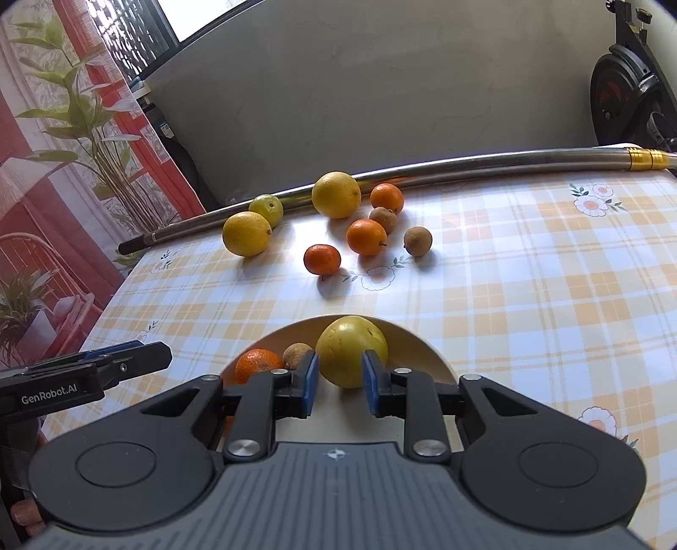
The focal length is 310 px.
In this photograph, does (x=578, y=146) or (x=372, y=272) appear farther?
(x=578, y=146)

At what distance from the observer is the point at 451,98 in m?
1.075

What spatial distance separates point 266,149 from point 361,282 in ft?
4.533

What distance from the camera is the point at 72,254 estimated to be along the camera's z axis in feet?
2.144

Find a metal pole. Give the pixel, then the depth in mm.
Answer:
(465,167), 333 mm

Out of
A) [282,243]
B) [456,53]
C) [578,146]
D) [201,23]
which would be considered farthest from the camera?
[201,23]

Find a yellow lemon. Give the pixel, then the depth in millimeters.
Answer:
[350, 345], 167 millimeters

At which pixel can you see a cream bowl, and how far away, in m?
[423,347], 0.188 m

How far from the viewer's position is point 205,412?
0.233 ft

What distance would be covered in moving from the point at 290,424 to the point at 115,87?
1.077 meters

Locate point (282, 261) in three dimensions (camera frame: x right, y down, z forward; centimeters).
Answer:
(-6.2, -2.1, 36.0)

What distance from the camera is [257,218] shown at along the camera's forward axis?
1.202 ft

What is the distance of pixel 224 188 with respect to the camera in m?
1.675

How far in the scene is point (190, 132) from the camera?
1.436 meters

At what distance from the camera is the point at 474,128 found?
114.4 cm

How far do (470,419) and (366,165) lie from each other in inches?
57.59

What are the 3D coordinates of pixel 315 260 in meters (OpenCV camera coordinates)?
(-0.019, -0.017, 0.294)

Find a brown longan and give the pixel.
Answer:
(295,355)

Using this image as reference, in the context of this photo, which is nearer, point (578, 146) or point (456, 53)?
point (456, 53)

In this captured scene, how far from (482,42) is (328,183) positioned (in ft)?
3.633

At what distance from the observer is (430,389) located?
0.087 metres
